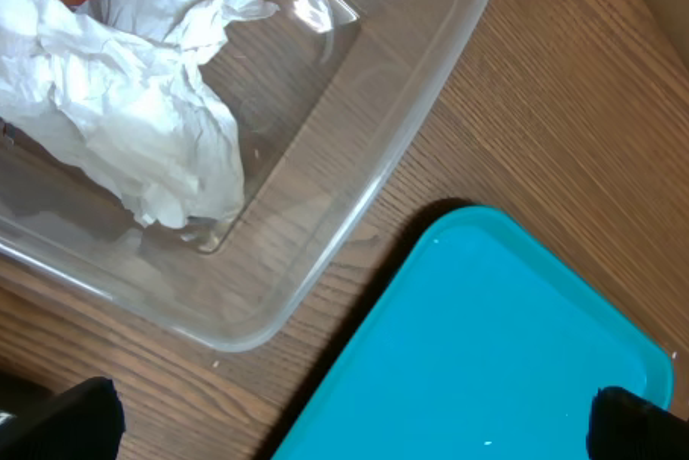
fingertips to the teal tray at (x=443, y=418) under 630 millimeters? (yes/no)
Yes.
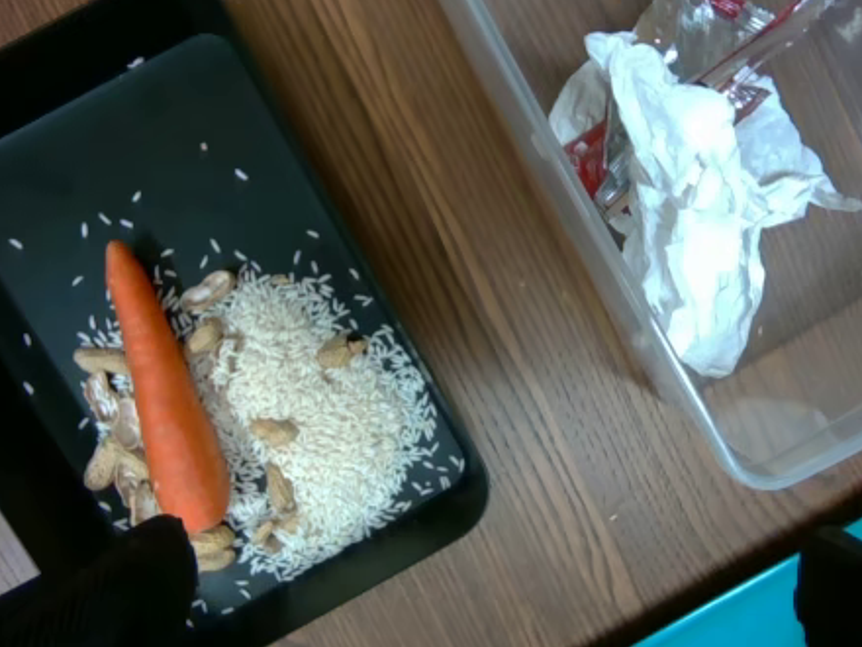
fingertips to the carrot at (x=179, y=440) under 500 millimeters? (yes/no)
Yes.
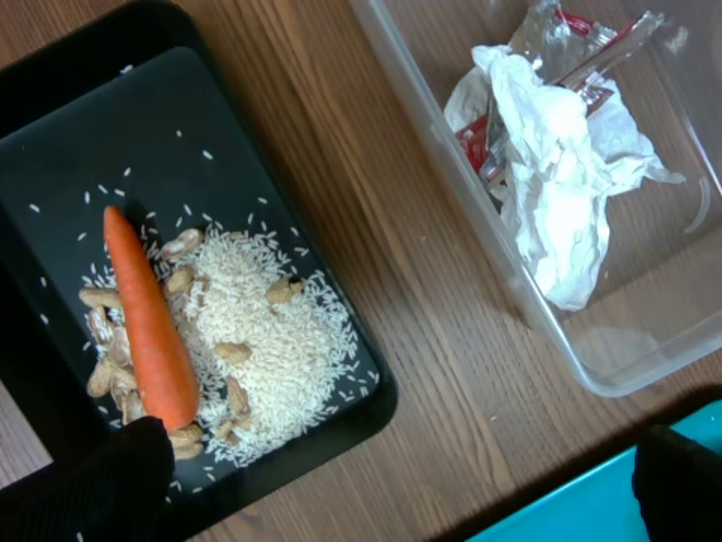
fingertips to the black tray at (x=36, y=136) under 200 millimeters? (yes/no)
No.
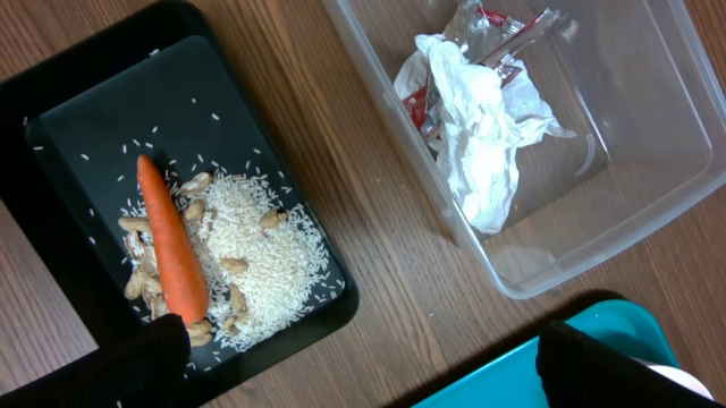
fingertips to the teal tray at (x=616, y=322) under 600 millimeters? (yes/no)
Yes.
